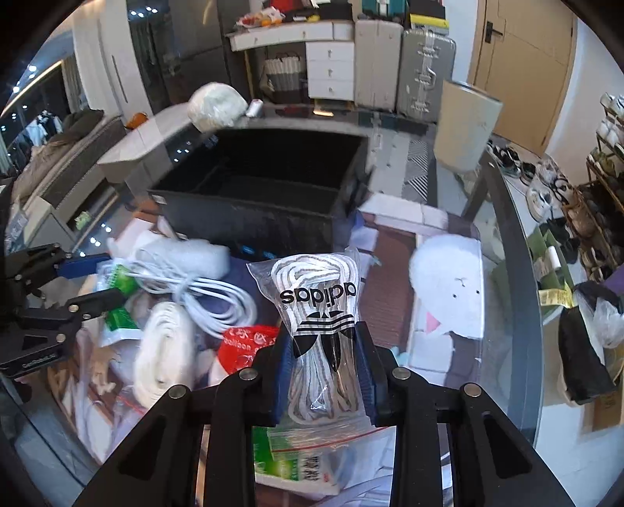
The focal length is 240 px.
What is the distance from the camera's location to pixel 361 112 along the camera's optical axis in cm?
143.0

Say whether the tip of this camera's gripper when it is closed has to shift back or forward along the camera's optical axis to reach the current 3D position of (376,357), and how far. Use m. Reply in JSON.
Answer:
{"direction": "back", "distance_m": 0.043}

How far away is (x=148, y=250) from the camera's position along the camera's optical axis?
0.596 feet

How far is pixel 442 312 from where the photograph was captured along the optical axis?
0.176m

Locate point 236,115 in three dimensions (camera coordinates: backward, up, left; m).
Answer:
(-0.404, 0.328, 0.185)

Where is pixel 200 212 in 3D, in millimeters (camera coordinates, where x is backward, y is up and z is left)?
(-169, 46, 98)

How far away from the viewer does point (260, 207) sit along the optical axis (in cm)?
14.5

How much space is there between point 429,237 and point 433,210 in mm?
44

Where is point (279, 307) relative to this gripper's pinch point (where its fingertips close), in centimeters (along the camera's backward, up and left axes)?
(1.1, 1.8, 2.4)

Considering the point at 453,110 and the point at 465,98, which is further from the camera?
the point at 453,110

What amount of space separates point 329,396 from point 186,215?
0.180m

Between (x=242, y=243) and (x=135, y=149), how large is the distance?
95.0cm

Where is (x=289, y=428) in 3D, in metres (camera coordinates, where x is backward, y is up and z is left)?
(-0.092, -0.073, 0.016)

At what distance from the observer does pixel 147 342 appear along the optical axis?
0.146 meters

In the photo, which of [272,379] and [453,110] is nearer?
[272,379]

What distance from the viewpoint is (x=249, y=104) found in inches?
17.41

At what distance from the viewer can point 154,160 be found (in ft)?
1.191

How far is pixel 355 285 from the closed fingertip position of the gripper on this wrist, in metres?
0.033

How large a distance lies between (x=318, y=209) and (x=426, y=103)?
1564 millimetres

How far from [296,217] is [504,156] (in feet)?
5.291

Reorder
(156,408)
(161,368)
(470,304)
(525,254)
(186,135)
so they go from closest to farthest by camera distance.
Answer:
1. (156,408)
2. (161,368)
3. (470,304)
4. (525,254)
5. (186,135)

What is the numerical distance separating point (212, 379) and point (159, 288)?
91 mm

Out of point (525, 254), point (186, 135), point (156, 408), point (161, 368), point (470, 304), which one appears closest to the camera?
point (156, 408)

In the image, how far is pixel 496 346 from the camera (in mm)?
157

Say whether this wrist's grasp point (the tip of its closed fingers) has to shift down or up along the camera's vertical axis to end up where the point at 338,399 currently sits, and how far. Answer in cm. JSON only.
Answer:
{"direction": "down", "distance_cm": 2.2}

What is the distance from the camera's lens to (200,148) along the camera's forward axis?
20.5cm

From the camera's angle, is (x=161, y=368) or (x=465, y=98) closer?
(x=161, y=368)
